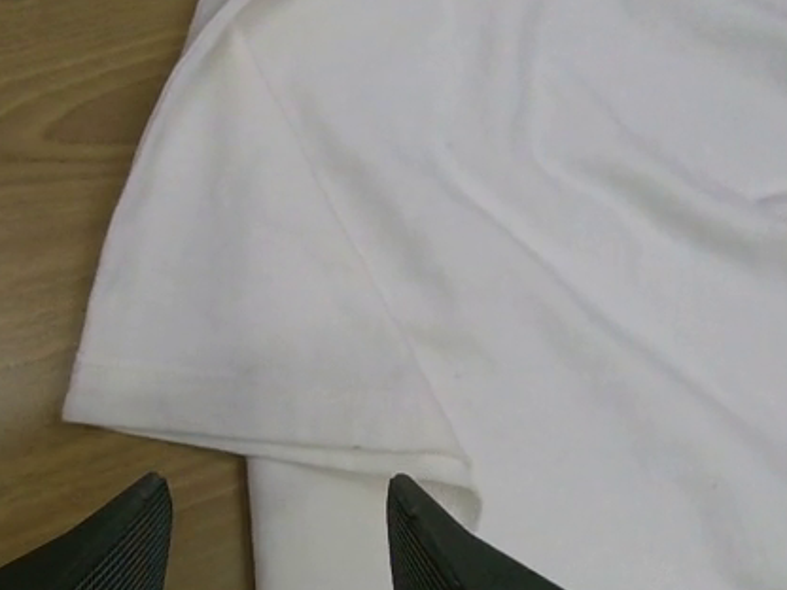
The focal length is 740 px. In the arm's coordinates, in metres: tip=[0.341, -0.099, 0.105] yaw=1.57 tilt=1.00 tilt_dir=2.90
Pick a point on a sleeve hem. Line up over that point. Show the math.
Sleeve hem: pixel (244, 430)
Going straight down, the gripper lands at: (188, 477)
Offset right in the picture ≈ 0.018 m
Offset up in the picture ≈ 0.015 m
Picture right, in the arm's axes = (cos(yaw), sin(yaw)) = (cos(1.57), sin(1.57)) = (0.001, 1.000)
Picture up, in the arm's axes = (-sin(yaw), cos(yaw)) = (-1.000, 0.001)
Move = offset right * picture right + offset up * picture up = 0.018 * (0.001, 1.000) + 0.015 * (-1.000, 0.001) = (-0.015, 0.018) m
Target = tip + move = (0.341, -0.099) + (-0.015, 0.018) = (0.326, -0.081) m
Length of the move = sqrt((-0.015)^2 + 0.018^2) = 0.023 m
Lined up to begin with (within 0.02 m)? 0.023 >= 0.02, so no
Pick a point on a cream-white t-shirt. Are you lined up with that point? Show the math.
Cream-white t-shirt: pixel (604, 218)
Going straight down, the gripper lands at: (188, 477)
Offset right in the picture ≈ 0.164 m
Offset up in the picture ≈ 0.099 m
Picture right, in the arm's axes = (cos(yaw), sin(yaw)) = (cos(1.57), sin(1.57)) = (0.001, 1.000)
Picture up, in the arm's axes = (-sin(yaw), cos(yaw)) = (-1.000, 0.001)
Move = offset right * picture right + offset up * picture up = 0.164 * (0.001, 1.000) + 0.099 * (-1.000, 0.001) = (-0.099, 0.164) m
Target = tip + move = (0.341, -0.099) + (-0.099, 0.164) = (0.242, 0.065) m
Length of the move = sqrt((-0.099)^2 + 0.164^2) = 0.192 m
Lined up (within 0.02 m)? 0.192 >= 0.02, so no
